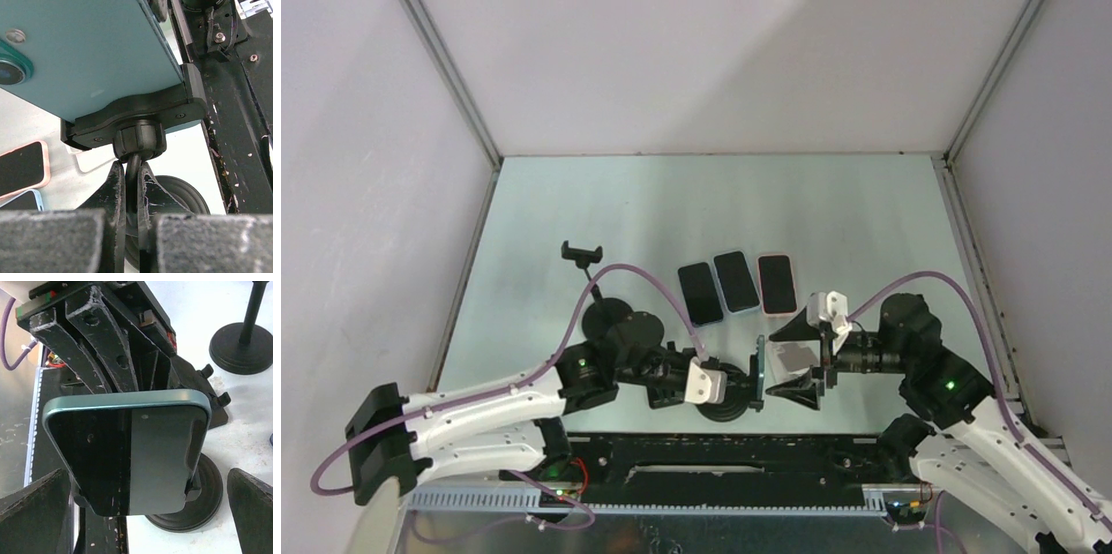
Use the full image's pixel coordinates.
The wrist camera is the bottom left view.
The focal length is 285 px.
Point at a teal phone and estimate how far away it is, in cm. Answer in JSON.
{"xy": [130, 452], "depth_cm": 14.1}
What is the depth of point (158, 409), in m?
0.113
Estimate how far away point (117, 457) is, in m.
0.144
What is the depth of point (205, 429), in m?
0.129
